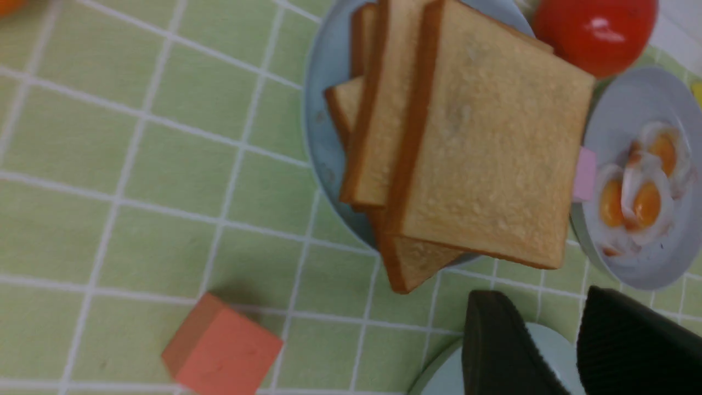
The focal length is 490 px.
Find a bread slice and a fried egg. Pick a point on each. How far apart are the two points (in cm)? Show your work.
Bread slice: at (481, 191), depth: about 25.2 cm
Fried egg: at (647, 198), depth: about 40.9 cm
Offset across the image: about 17.6 cm
Depth offset = 40.9 - 25.2 = 15.7 cm
Straight-line distance = sqrt(offset across the image^2 + depth offset^2) = sqrt(17.6^2 + 15.7^2) = 23.6 cm
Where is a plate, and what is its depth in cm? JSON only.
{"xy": [647, 96], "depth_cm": 43.9}
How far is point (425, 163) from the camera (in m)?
0.23
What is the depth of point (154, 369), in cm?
23.5
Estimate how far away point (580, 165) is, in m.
0.34
